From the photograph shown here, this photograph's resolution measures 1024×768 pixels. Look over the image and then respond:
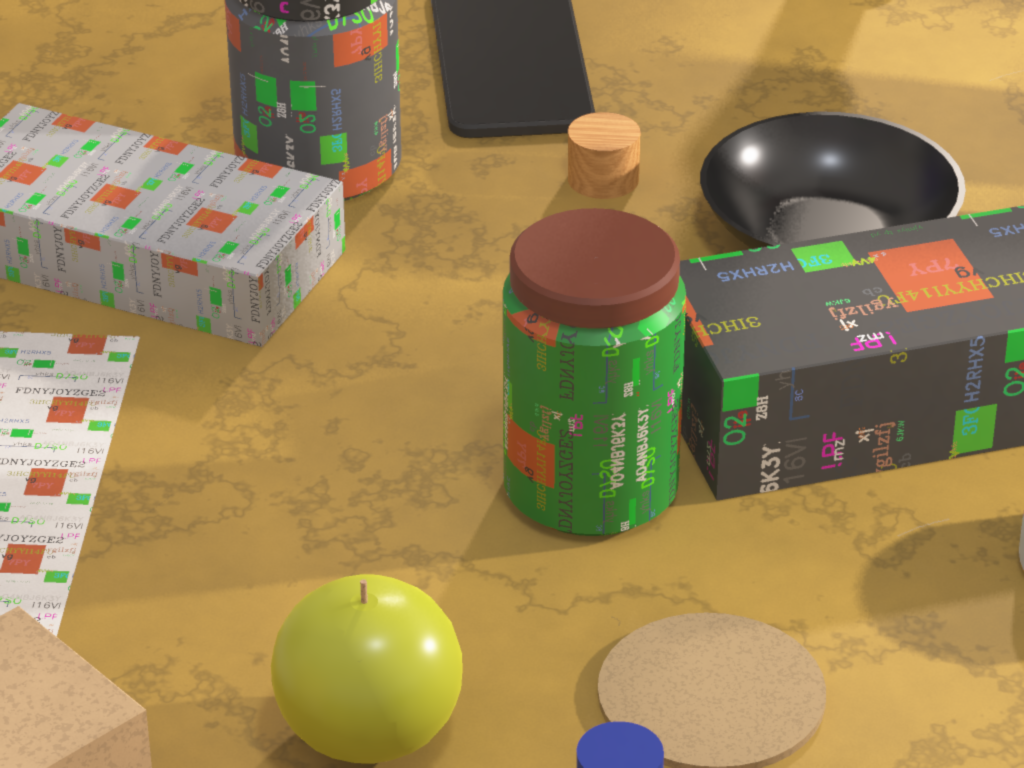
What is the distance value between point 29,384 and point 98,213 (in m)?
0.093

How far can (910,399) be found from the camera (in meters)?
1.348

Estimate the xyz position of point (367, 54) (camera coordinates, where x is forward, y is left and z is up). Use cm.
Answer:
(149.6, 6.9, 15.8)

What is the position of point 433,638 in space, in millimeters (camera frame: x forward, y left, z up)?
(1193, 30, -98)

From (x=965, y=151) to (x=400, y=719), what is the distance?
1.770 feet

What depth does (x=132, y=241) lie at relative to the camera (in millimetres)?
1443

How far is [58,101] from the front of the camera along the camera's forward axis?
1.620 metres

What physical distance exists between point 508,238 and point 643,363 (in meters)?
0.253

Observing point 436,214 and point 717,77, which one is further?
point 717,77

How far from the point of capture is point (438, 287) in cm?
148.4

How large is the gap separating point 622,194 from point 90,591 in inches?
14.98

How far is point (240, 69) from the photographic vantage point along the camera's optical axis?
4.950 ft

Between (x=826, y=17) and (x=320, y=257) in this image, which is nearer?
(x=320, y=257)

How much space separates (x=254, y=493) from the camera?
4.454 ft

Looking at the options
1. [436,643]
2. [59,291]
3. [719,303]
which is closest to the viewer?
[436,643]

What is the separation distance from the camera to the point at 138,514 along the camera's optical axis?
4.417 ft

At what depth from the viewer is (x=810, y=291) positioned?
136.5cm
